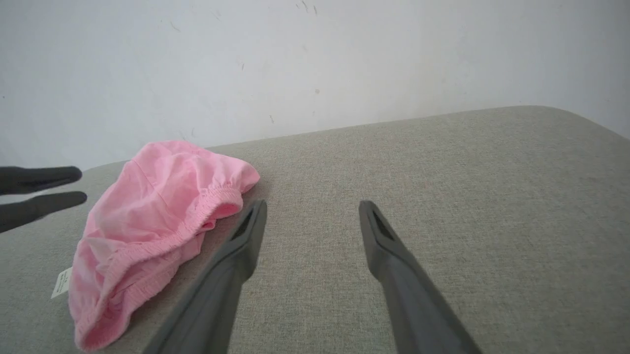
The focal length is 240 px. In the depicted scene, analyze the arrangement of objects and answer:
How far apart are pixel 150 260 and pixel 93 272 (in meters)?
0.065

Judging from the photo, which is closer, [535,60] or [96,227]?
[96,227]

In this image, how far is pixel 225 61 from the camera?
1.742 feet

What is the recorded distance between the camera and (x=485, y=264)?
0.176m

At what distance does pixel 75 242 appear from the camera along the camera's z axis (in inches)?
11.26

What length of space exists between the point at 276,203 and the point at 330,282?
0.113 meters

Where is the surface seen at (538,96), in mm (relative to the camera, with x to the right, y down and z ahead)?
(472, -207, 492)

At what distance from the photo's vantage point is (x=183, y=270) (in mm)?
220

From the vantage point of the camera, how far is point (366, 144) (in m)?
0.355

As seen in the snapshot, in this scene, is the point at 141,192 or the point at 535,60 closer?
the point at 141,192

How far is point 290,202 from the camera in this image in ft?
0.866

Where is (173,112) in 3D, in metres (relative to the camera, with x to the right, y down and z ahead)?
(-0.371, -0.214, 0.625)

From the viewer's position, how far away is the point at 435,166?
278 millimetres

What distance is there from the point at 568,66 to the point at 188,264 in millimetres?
737

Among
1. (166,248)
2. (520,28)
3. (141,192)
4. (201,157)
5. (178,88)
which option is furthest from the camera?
(178,88)

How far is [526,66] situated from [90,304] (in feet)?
2.468

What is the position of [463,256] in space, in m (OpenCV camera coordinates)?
(0.114, 0.048, 0.184)

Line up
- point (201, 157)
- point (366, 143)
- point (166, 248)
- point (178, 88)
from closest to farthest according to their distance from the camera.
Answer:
point (166, 248), point (201, 157), point (366, 143), point (178, 88)

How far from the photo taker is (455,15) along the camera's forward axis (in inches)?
17.04

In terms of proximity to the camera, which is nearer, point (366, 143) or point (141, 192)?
point (141, 192)

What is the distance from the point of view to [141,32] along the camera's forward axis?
514 mm

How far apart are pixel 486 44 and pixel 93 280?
26.98 inches

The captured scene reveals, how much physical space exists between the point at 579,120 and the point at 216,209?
1.635 ft
